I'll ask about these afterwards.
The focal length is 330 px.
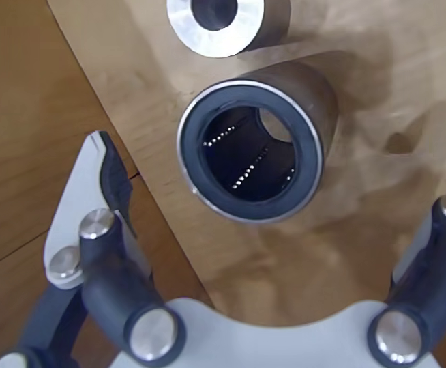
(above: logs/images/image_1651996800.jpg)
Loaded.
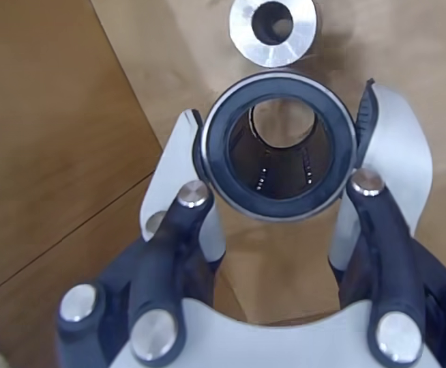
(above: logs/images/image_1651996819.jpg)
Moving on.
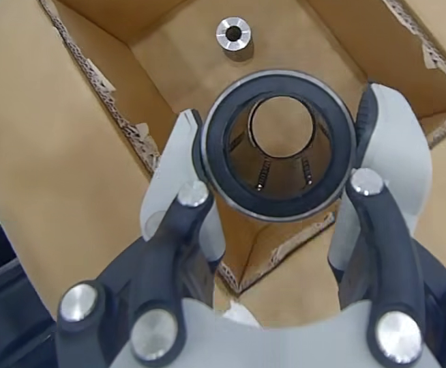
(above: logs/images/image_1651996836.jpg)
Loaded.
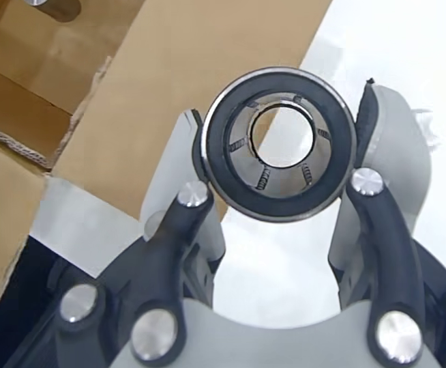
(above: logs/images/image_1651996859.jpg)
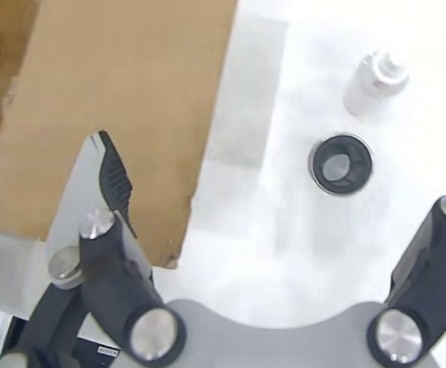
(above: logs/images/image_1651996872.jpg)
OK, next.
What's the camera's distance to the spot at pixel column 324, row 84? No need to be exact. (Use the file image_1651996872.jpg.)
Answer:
314 millimetres
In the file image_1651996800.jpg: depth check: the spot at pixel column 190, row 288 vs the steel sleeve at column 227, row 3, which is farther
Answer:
the spot at pixel column 190, row 288
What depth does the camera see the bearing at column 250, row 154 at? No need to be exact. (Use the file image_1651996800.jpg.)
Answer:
145 millimetres
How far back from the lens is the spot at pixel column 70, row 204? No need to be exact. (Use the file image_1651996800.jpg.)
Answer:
104 millimetres
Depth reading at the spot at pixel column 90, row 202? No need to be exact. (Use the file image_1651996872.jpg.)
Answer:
103 millimetres
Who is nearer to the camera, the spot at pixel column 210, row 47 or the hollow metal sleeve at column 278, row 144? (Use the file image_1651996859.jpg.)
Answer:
the spot at pixel column 210, row 47
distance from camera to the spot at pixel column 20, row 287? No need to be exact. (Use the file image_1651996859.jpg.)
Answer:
775 millimetres
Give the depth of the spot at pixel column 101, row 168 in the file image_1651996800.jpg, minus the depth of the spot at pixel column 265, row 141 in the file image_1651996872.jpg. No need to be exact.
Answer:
-226 millimetres
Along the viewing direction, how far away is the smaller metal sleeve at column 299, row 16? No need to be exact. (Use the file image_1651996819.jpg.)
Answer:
122 millimetres
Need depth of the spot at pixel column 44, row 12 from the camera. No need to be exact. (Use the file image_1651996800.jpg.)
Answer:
190 millimetres
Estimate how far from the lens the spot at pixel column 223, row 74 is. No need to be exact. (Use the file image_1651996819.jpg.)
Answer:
195 millimetres
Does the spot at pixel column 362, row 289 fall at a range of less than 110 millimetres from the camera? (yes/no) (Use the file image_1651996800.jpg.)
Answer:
no
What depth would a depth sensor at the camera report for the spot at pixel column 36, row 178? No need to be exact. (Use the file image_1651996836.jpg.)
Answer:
275 millimetres
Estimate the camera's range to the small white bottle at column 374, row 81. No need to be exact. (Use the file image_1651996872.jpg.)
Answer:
208 millimetres
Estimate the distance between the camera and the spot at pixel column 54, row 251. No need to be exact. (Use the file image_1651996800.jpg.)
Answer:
100 millimetres
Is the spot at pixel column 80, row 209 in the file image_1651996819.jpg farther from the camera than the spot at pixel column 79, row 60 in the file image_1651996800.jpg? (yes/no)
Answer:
no
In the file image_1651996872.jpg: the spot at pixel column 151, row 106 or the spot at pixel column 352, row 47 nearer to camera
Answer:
the spot at pixel column 151, row 106
